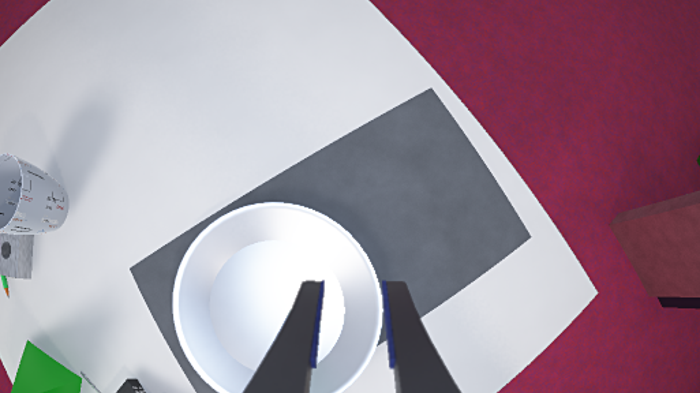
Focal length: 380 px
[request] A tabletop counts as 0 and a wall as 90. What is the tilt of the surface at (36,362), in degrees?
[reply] 90
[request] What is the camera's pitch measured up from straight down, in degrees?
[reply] 11
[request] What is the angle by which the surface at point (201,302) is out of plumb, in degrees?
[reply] 67
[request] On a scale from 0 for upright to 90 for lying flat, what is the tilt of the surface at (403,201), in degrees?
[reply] 90
